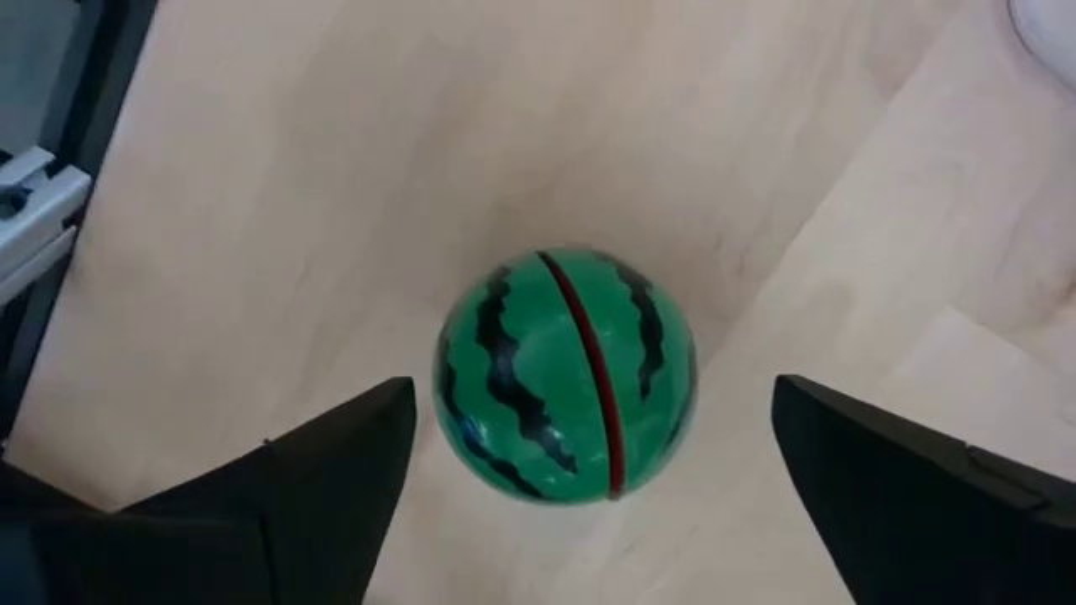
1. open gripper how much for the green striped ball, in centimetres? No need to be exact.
5 cm
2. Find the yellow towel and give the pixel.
I can't tell, because I don't see any yellow towel.
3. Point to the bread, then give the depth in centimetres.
I'd need a view that shows the bread, and this one doesn't.
